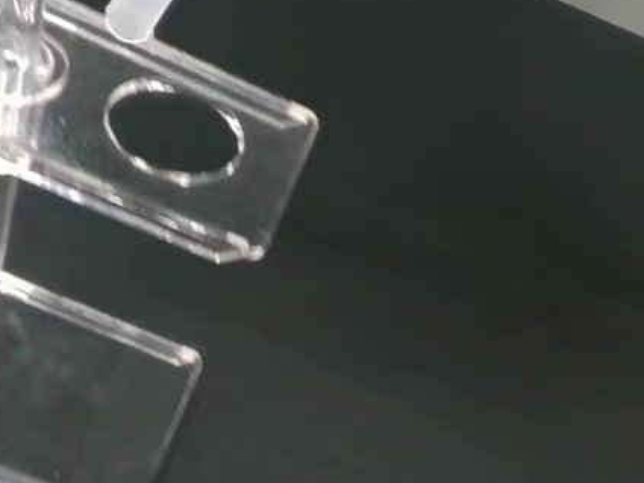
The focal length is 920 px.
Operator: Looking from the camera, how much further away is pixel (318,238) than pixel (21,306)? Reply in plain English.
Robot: The range offset of pixel (318,238) beyond pixel (21,306) is 0.100 meters.
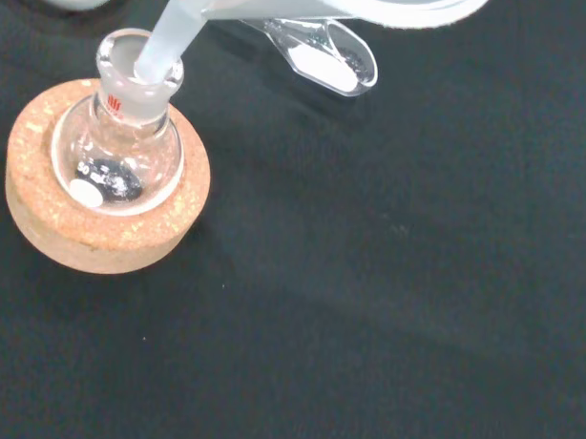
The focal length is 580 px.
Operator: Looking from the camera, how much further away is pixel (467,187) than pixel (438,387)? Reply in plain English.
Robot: The range offset of pixel (467,187) beyond pixel (438,387) is 0.071 meters.
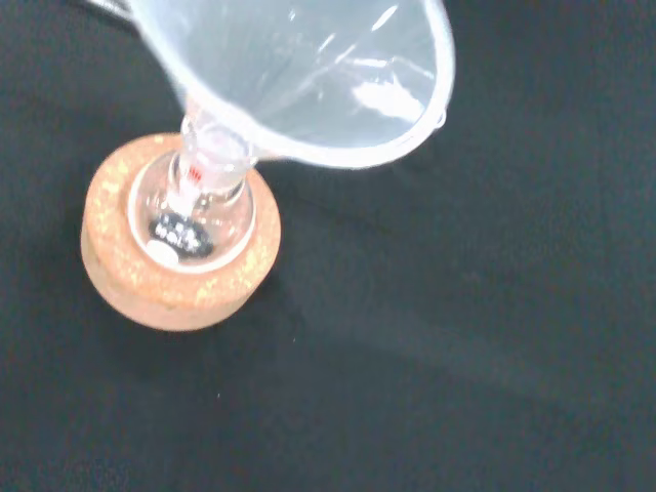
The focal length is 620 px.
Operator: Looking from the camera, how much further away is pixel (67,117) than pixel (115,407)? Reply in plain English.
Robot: The range offset of pixel (67,117) beyond pixel (115,407) is 0.040 meters.
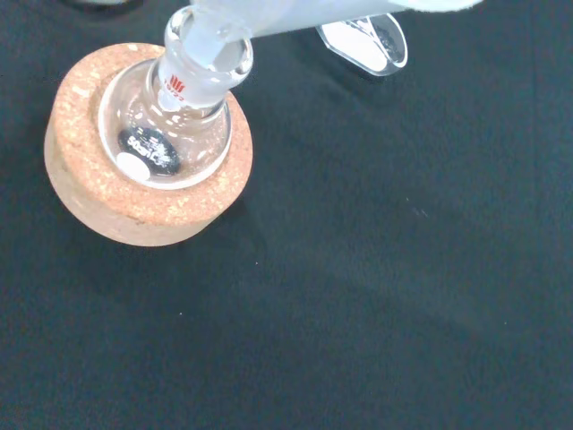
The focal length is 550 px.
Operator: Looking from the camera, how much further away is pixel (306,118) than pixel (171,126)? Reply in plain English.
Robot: The range offset of pixel (306,118) beyond pixel (171,126) is 0.098 meters.
